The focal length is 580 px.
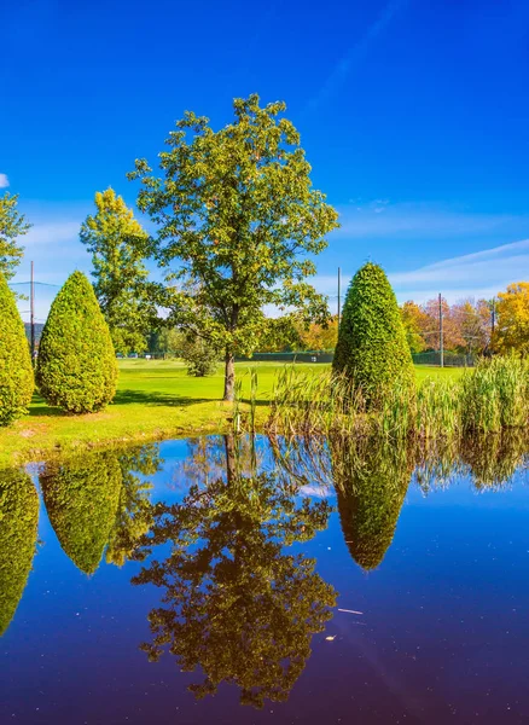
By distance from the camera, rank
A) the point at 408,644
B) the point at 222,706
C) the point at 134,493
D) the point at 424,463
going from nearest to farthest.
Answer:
the point at 222,706 → the point at 408,644 → the point at 134,493 → the point at 424,463

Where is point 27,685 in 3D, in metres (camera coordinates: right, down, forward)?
(-1.40, 1.90, 3.43)

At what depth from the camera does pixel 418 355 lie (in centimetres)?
5003

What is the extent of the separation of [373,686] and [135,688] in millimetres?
1377

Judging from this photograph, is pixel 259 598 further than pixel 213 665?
Yes

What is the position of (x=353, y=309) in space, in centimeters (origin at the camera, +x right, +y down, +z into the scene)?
(208, -123, 1367)

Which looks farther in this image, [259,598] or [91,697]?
[259,598]

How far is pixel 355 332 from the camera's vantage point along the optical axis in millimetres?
13508

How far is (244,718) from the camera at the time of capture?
312 cm

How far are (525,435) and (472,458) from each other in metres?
2.87

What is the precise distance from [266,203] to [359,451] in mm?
7561

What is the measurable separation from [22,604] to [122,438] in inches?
276

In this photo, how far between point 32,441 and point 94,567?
223 inches

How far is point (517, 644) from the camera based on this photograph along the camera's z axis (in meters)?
3.82

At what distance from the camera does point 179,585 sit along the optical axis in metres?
4.73

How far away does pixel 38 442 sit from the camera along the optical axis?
10297 millimetres

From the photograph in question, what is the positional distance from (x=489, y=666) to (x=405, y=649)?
509 mm

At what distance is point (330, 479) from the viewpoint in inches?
336

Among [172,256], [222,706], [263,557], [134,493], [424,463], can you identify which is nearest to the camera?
[222,706]

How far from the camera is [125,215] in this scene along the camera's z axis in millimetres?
29516

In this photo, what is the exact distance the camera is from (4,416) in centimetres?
1057

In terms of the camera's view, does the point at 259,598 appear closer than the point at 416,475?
Yes

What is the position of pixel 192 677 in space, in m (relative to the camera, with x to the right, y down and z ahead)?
(-0.43, 1.89, 3.50)
